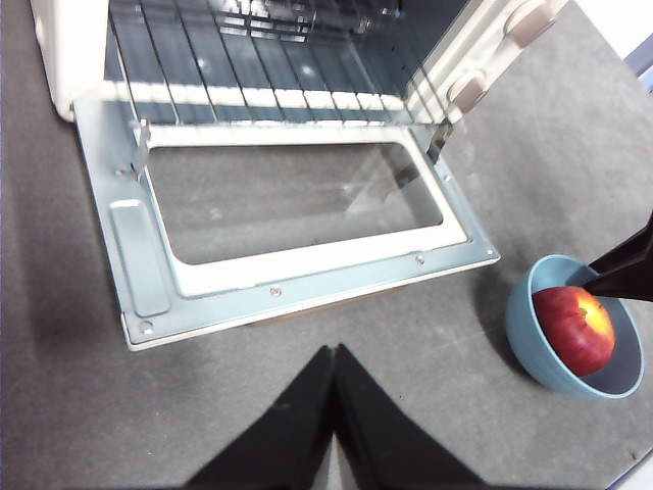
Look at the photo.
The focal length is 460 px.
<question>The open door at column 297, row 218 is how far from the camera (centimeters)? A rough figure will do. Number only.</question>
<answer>37</answer>
